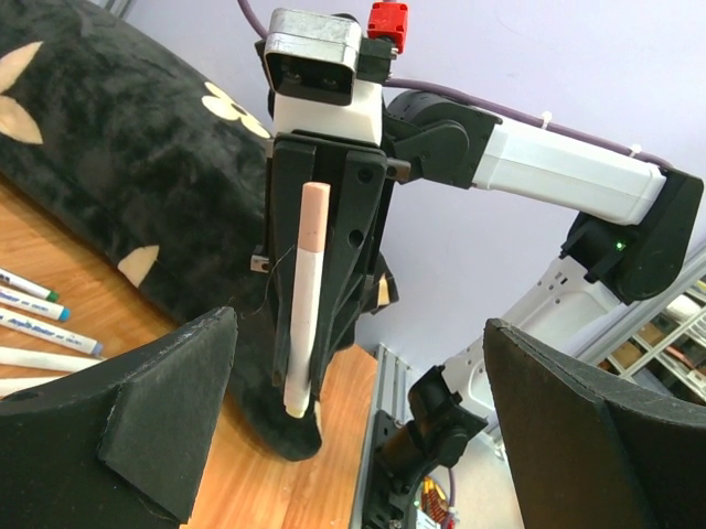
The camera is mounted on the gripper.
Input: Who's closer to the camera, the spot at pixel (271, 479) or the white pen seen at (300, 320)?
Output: The white pen seen at (300, 320).
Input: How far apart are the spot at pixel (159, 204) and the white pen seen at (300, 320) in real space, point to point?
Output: About 31.8 cm.
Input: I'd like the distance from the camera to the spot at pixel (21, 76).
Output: About 44.0 cm.
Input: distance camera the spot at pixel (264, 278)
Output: About 44.4 cm.
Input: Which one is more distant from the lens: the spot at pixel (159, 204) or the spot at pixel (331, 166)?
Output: The spot at pixel (159, 204).
